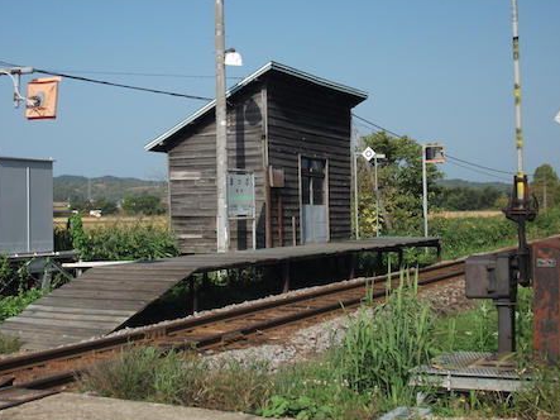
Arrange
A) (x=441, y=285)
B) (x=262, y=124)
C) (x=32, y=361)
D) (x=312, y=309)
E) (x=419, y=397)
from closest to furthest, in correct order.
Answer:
(x=419, y=397) < (x=32, y=361) < (x=312, y=309) < (x=441, y=285) < (x=262, y=124)

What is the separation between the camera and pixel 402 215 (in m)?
40.3

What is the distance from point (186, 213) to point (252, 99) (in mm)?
3766

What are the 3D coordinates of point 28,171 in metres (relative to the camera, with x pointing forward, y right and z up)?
(15.49, -5.32, 0.82)

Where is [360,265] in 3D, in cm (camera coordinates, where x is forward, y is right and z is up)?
(2414, 259, -176)

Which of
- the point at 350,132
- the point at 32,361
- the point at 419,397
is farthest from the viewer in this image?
the point at 350,132

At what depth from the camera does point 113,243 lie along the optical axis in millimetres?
18997

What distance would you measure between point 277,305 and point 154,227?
918cm

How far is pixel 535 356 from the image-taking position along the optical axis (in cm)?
599

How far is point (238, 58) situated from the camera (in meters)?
19.1

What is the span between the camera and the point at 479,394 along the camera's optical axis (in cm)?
610

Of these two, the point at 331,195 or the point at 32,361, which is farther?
the point at 331,195

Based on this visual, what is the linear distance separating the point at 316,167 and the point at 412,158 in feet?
71.0

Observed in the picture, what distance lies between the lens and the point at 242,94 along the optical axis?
806 inches

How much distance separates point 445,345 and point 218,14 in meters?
12.7

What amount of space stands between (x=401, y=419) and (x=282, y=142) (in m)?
16.1

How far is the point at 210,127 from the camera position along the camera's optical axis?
20912 mm

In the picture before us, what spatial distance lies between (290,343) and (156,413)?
4473 mm

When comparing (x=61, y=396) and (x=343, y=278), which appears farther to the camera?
(x=343, y=278)

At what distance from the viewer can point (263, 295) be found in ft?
55.7

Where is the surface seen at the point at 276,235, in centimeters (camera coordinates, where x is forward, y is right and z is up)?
(2082, -11, -72)

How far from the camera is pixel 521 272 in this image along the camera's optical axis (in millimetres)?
6437

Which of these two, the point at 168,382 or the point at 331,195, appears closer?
the point at 168,382
